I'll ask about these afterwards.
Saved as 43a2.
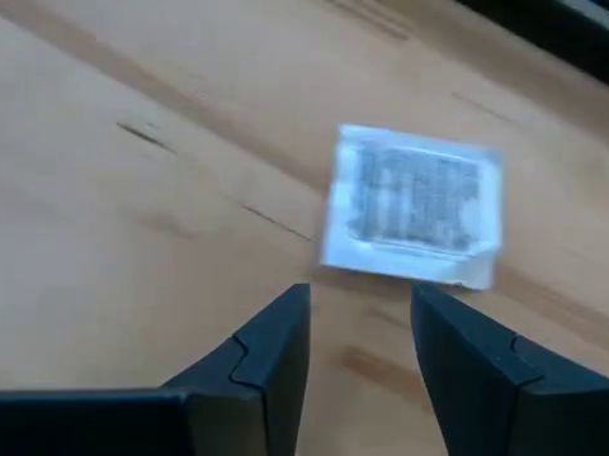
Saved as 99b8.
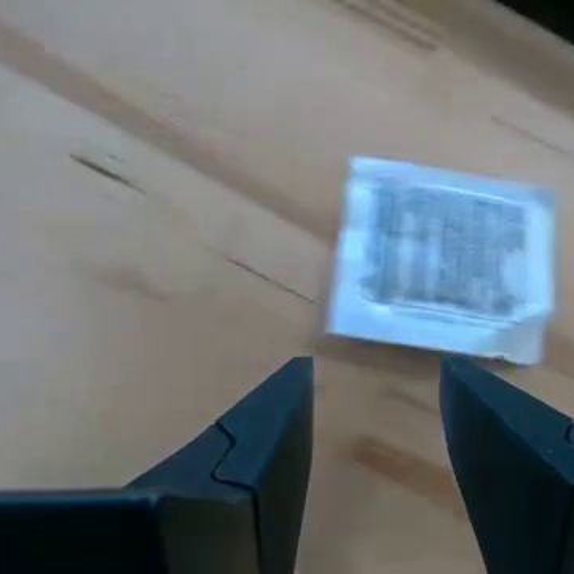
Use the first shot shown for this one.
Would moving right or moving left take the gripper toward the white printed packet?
right

